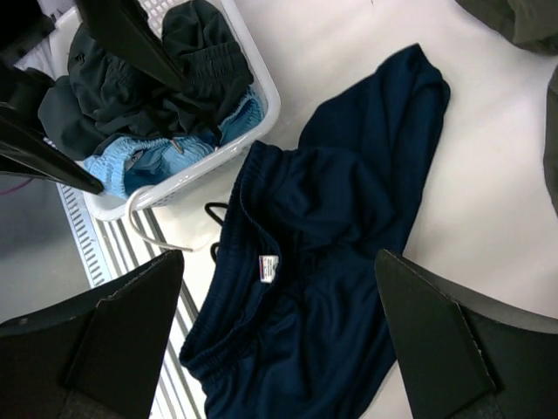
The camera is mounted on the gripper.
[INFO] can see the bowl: no
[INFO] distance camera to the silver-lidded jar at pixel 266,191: silver-lidded jar not found
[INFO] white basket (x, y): 267,105
